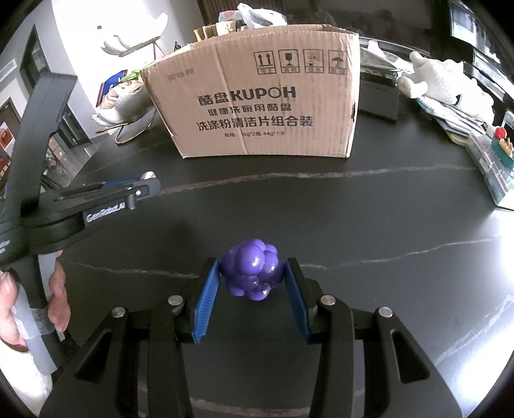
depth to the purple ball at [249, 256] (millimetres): 98
